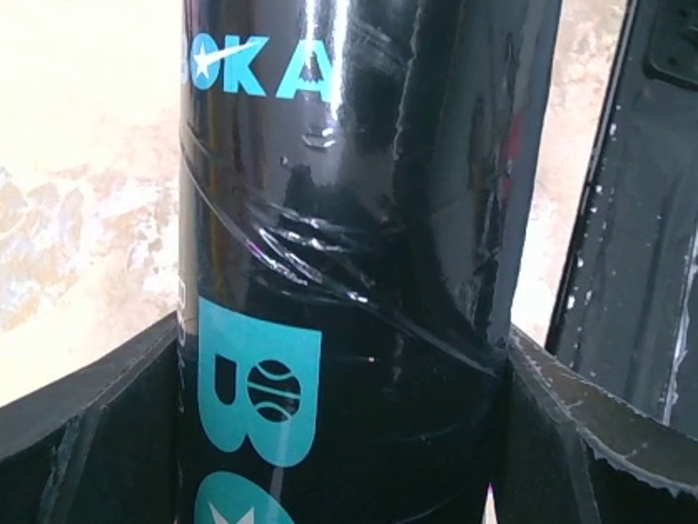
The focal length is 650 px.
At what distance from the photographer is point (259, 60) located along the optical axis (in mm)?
82

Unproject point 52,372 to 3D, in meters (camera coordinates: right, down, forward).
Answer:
(-0.146, 0.054, 0.331)

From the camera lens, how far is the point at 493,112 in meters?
0.09

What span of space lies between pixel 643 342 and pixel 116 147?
1.011ft

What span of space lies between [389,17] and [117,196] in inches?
12.24

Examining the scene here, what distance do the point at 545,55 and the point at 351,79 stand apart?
3.0 centimetres

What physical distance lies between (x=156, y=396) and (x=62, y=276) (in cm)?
26.0

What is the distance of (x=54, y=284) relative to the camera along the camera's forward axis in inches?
13.52

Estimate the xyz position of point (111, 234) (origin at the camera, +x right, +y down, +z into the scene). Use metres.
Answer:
(-0.127, -0.015, 0.352)

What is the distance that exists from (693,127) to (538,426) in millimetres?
358

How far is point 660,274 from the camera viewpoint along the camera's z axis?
1.160 feet

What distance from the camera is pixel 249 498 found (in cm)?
10.3

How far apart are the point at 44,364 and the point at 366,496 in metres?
0.28

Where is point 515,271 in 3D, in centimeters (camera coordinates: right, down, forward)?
(2.6, 0.1, 10.2)

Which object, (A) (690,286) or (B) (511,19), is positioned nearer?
(B) (511,19)

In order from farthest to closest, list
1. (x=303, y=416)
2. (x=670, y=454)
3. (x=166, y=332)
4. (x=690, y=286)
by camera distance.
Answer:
1. (x=690, y=286)
2. (x=166, y=332)
3. (x=303, y=416)
4. (x=670, y=454)

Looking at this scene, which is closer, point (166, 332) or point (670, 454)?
point (670, 454)

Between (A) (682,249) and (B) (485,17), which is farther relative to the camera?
(A) (682,249)

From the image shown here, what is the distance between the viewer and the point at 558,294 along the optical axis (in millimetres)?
355

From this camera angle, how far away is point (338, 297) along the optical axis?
8.8cm

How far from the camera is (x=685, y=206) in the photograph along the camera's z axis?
366 millimetres

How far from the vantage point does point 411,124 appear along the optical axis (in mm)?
81

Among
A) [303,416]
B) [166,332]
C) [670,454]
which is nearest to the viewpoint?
[670,454]
